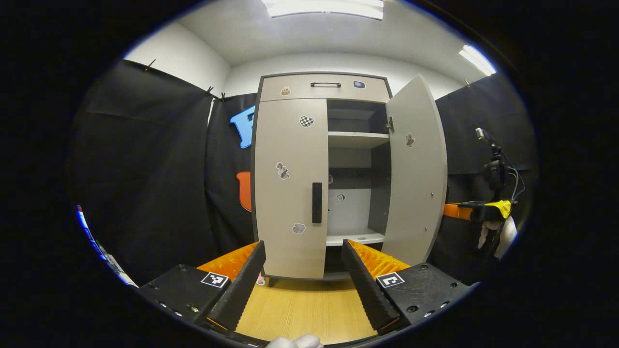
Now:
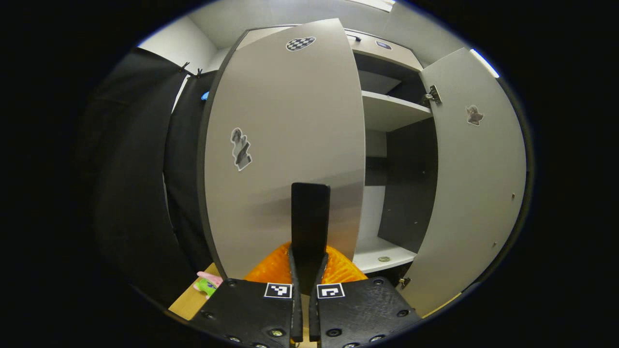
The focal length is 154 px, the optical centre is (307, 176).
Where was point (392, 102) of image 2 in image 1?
[357, 136]
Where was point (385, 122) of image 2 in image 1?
[366, 143]
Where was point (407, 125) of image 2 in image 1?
[380, 146]
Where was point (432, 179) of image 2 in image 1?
[390, 184]
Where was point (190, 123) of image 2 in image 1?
[223, 142]
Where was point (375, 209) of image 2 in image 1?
[362, 205]
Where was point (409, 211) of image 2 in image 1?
[381, 206]
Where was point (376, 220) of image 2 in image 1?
[364, 213]
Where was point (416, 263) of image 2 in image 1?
[385, 243]
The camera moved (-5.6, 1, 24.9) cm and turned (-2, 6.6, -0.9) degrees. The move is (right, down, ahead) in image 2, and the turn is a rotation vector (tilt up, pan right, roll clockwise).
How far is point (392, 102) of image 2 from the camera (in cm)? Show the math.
Match in image 1: (357, 136)
Lens distortion: too large to triangulate
Estimated depth ≈ 24.9 cm
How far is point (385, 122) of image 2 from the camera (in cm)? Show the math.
Match in image 1: (366, 143)
Lens distortion: too large to triangulate
Estimated depth ≈ 38.3 cm
